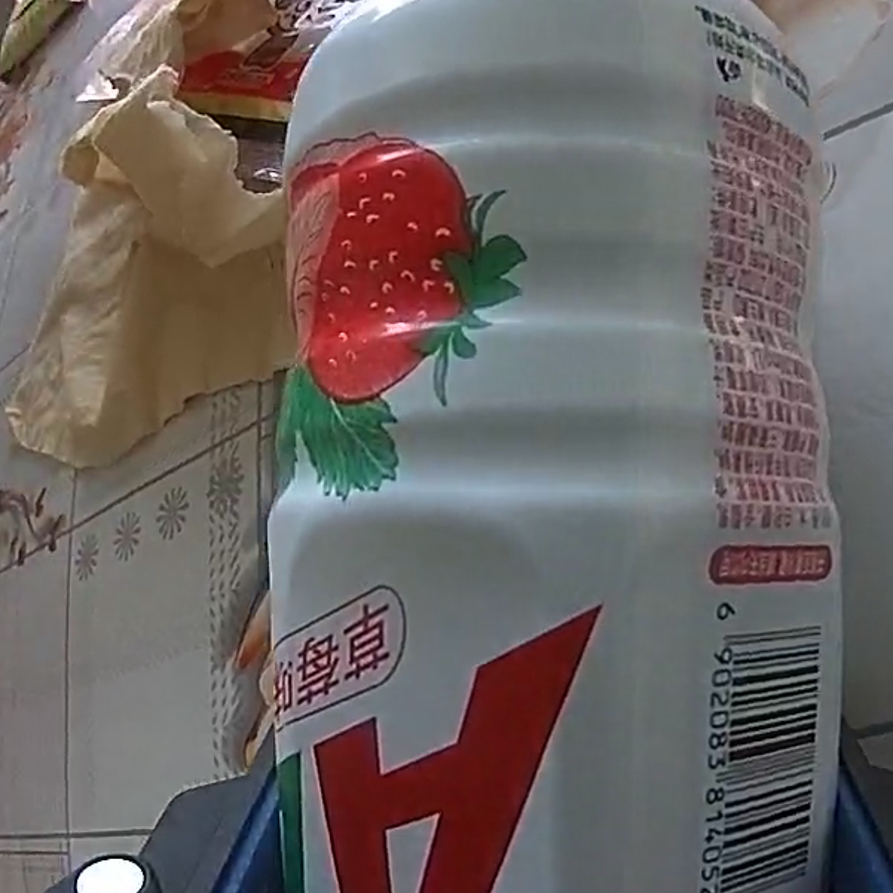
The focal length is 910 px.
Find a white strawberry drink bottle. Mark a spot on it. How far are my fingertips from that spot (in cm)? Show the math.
Where the fingertips would meet: pixel (556, 730), depth ≈ 12.9 cm
White strawberry drink bottle: pixel (554, 532), depth ≈ 7.4 cm
Ahead = object depth - fingertip depth = 7.4 - 12.9 = -5.5 cm
Right of the fingertips ≈ -0.1 cm
Down from the fingertips ≈ -3.2 cm
Straight-line distance = √(ahead² + right² + down²) = √((-5.5)² + (-0.1)² + (-3.2)²) = 6.4 cm
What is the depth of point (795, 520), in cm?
8.4
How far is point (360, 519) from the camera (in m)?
0.08
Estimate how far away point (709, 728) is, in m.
0.08
